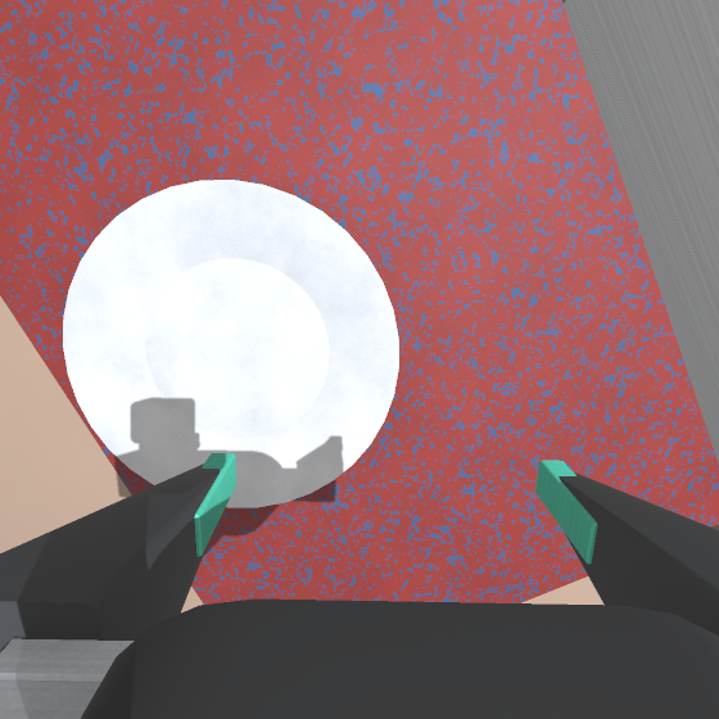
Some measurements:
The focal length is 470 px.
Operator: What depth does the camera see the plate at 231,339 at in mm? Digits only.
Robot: 336
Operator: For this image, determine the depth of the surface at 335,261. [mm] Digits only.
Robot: 313
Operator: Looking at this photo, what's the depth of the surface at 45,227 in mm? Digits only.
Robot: 323
